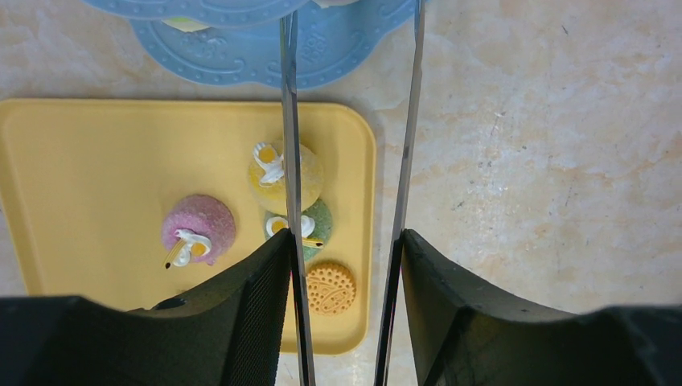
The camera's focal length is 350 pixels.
Prompt: To move the yellow tray at column 105, row 160 toward the frame edge it is already nearest, should the wrist yaw left or right?
(A) right
(B) left
Response: A

Prompt: Does a leftward nudge carry the yellow tray at column 105, row 160 away from the centre or toward the centre of the image?
(A) toward the centre
(B) away from the centre
Response: B

